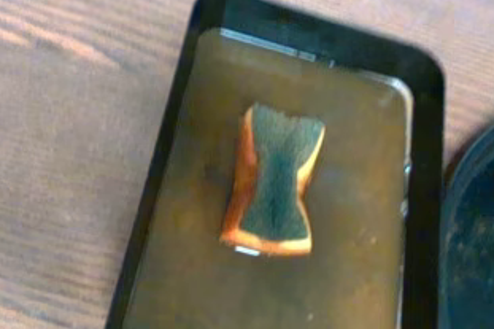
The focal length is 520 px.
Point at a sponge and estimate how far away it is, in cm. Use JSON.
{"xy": [267, 226], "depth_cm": 31.2}
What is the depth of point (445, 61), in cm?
43.2
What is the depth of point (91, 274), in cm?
30.8
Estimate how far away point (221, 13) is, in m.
0.372
